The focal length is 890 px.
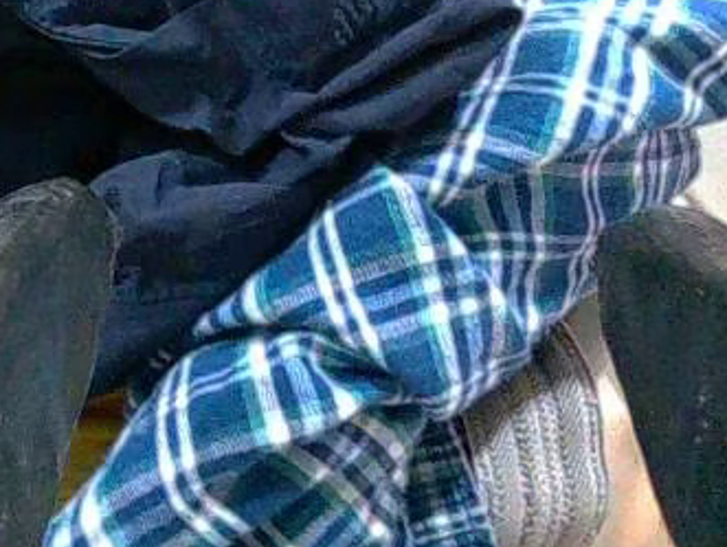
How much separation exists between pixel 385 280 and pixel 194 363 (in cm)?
3.9

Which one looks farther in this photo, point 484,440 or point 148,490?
point 484,440

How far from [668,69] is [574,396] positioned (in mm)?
79

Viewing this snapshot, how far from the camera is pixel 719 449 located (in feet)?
0.267

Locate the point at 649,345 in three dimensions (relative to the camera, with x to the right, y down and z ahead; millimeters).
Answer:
(29, 7, 96)

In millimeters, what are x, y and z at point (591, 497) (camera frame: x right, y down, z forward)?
(51, 50, 208)

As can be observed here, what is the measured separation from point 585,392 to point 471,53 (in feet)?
0.299

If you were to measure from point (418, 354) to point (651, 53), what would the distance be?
70 millimetres

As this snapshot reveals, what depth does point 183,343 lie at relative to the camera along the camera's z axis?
6.52 inches

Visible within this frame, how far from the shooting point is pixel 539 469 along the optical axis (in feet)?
0.669

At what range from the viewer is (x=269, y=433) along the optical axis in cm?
14.4

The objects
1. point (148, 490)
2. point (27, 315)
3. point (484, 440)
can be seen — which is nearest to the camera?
point (27, 315)

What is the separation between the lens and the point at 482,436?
20.1 centimetres

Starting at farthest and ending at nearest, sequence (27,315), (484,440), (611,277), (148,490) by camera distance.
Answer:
(484,440) → (148,490) → (611,277) → (27,315)

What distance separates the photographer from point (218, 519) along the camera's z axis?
14.5cm

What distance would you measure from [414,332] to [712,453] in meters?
0.075

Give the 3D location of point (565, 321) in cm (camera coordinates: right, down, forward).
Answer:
(4.6, 1.1, 21.2)

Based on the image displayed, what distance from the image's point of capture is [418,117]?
156mm

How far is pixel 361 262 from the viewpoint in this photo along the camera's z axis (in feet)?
0.502

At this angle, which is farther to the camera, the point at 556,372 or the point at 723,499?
the point at 556,372

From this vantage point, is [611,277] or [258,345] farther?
[258,345]

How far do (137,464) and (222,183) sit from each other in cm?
5.1

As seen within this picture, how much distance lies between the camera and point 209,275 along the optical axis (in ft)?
0.523
